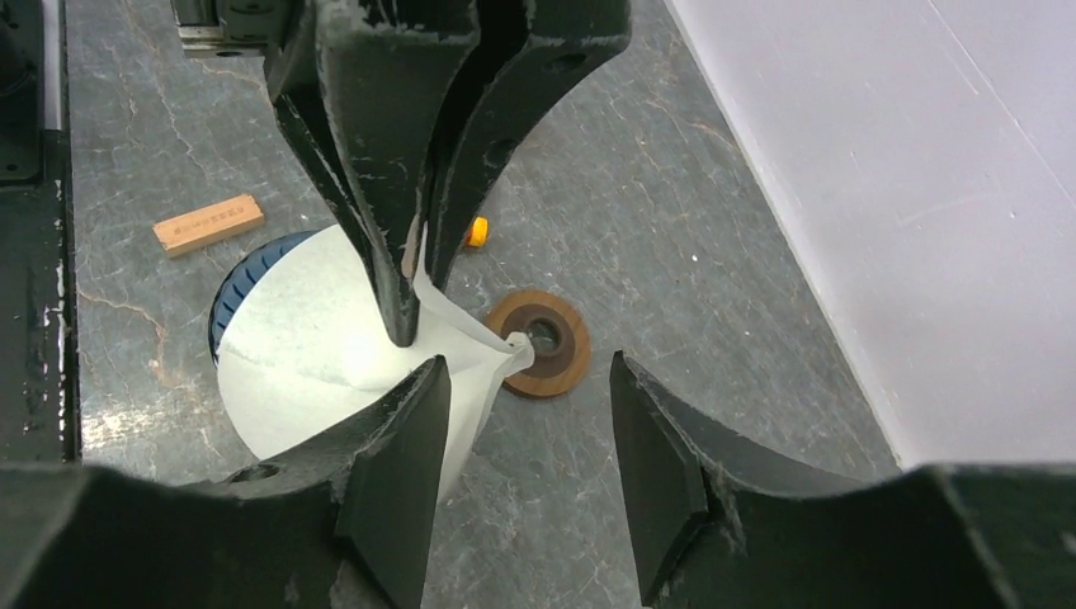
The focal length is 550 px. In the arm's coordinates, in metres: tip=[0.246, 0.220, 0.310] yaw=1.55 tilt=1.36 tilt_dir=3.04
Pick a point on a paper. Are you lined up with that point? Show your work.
Paper: at (311, 362)
Spot straight below the gripper: (391, 500)
Offset right in the picture ≈ -0.058 m
Offset up in the picture ≈ 0.013 m
Picture right, in the arm's axes = (cos(yaw), sin(yaw)) = (cos(1.55), sin(1.55)) = (0.021, 1.000)
Picture up, in the arm's axes = (-sin(yaw), cos(yaw)) = (-1.000, 0.021)
Move = offset right · picture right + offset up · picture up = -0.058 · (0.021, 1.000) + 0.013 · (-1.000, 0.021) = (-0.014, -0.058) m
Target = tip + move = (0.246, 0.220) + (-0.014, -0.058) = (0.232, 0.162) m
Length of the move = √((-0.014)² + (-0.058)²) = 0.060 m
Lined up (within 0.02 m)? 0.060 ≥ 0.02, so no
